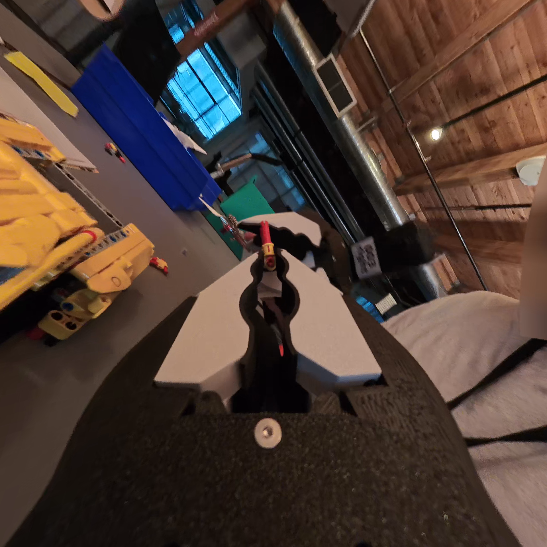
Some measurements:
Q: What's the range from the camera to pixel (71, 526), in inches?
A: 1.5 in
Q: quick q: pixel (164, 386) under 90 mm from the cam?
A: yes
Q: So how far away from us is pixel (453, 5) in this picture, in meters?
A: 2.096 m
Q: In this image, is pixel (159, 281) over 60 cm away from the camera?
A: no
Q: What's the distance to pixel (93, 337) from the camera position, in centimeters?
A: 14.7 cm
